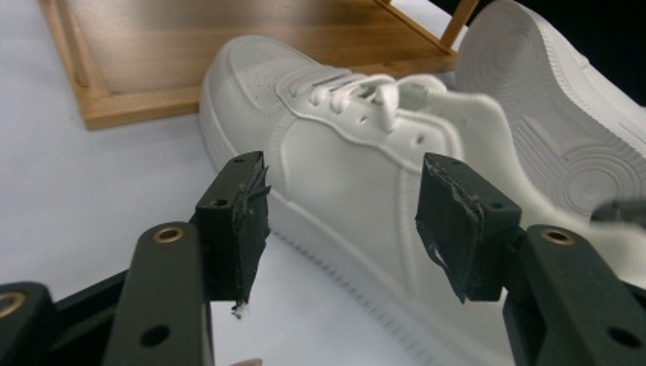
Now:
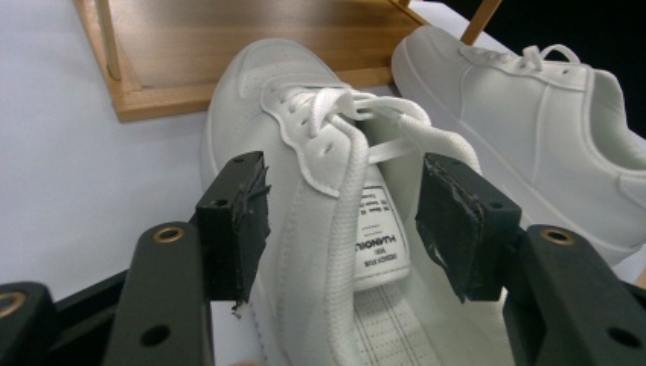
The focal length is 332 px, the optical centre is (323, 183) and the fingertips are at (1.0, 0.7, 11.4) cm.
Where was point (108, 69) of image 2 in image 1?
[75, 75]
